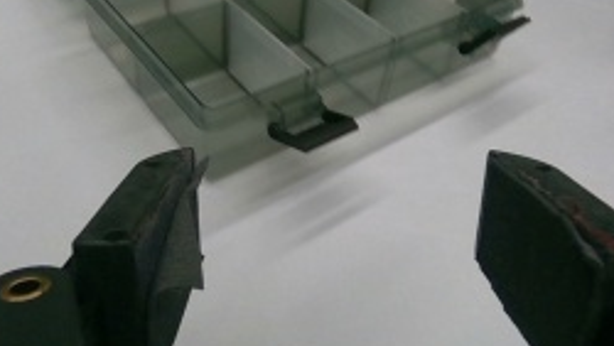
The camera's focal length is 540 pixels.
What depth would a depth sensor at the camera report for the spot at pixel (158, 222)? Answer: roughly 7.7 cm
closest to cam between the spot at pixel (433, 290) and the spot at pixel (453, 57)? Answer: the spot at pixel (433, 290)
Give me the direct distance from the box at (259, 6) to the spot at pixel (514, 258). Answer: roughly 20.3 cm
